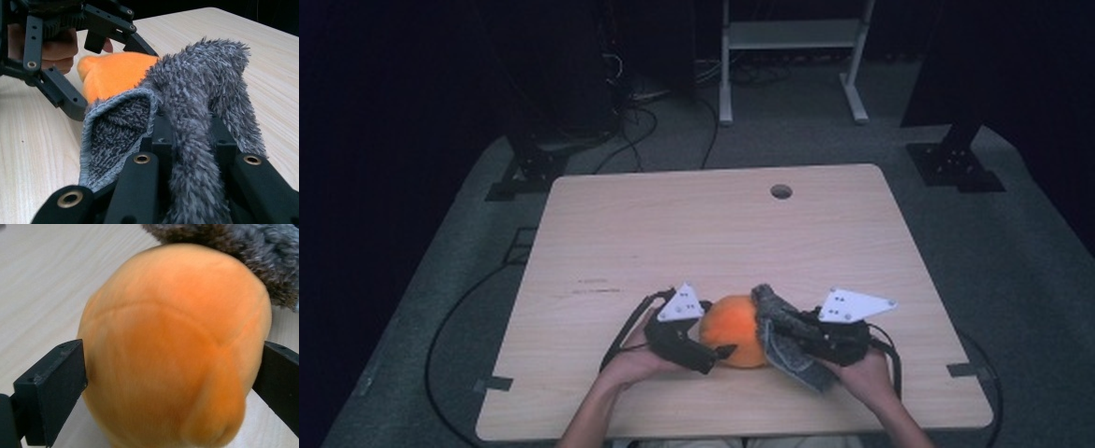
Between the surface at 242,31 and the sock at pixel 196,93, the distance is 47.8 centimeters.
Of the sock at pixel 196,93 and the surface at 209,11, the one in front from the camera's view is the sock at pixel 196,93.
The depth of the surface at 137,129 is 9.6 centimeters.
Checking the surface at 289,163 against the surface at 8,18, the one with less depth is the surface at 8,18.
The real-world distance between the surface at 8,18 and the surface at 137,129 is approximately 14.5 centimeters.
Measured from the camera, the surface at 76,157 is 22.0 centimeters away.
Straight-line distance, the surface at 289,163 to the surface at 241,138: 15.1 centimeters.
